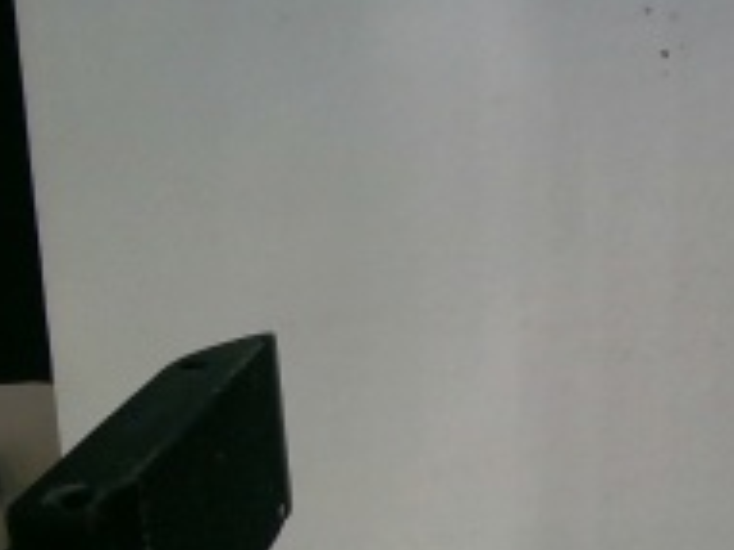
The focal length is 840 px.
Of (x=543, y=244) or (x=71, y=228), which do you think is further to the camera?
(x=71, y=228)

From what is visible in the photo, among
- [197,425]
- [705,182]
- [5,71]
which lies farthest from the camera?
[5,71]

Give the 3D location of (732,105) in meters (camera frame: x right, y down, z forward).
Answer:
(0.106, -0.050, 0.233)

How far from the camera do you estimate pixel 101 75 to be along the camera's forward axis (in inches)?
10.42

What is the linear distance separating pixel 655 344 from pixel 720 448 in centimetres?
3.8

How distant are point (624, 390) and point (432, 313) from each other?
0.062 meters

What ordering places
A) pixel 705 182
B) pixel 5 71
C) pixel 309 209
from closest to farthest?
pixel 705 182
pixel 309 209
pixel 5 71

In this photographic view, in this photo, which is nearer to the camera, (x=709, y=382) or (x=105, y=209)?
(x=709, y=382)

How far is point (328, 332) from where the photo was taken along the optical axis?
0.255 meters

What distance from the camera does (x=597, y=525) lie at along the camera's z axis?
9.56 inches

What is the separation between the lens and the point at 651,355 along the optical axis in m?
0.239

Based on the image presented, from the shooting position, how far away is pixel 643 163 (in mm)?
238

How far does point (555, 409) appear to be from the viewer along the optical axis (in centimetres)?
24.4

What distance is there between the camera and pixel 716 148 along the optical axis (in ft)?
0.767

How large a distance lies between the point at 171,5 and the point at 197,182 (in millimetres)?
51

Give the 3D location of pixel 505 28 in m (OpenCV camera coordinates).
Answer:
(0.041, -0.071, 0.244)

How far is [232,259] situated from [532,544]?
0.408 feet

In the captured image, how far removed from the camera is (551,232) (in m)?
0.243

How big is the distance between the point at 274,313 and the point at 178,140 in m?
0.057

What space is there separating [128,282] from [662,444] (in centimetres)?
16.7

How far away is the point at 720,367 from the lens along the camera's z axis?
235 mm

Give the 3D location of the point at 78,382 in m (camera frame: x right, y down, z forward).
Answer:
(-0.084, 0.033, 0.269)
